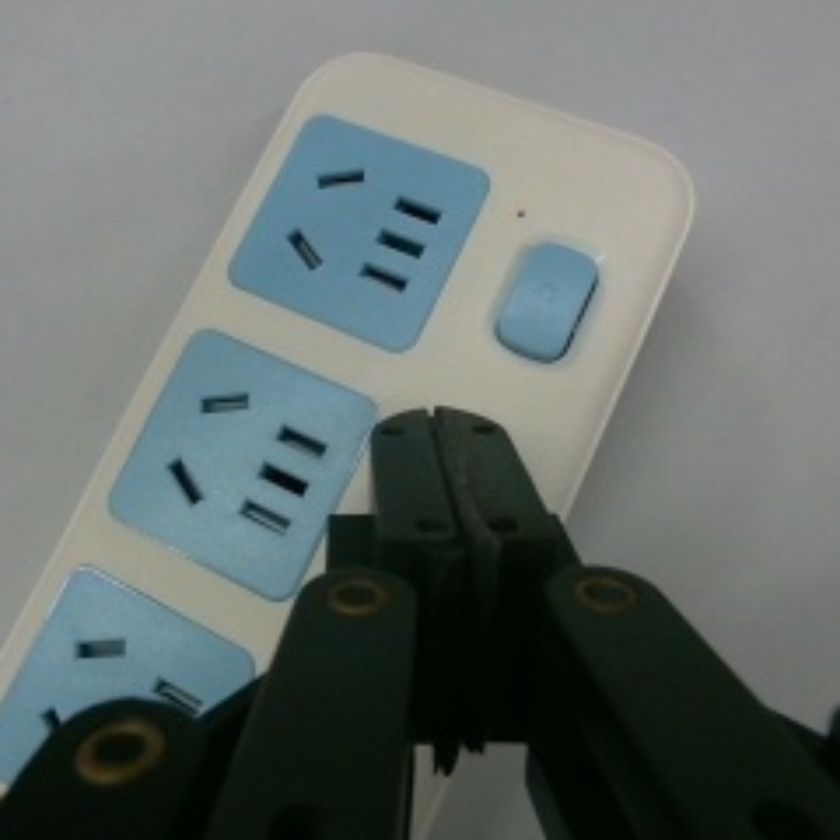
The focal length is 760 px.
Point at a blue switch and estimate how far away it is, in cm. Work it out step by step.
Position in the image: (547, 295)
Edges: (519, 353), (570, 249)
Size in the image = sqrt((570 - 519)^2 + (353 - 249)^2) = 116 px
Physical size ≈ 1.8 cm
Distance from the camera = focal length * physical size / size in the image = 760 * 1.8 / 116 = 11.8 cm
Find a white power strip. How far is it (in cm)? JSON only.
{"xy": [470, 316], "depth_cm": 11.9}
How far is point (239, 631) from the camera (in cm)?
11.3
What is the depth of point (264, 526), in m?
0.116
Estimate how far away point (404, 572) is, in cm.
7.7
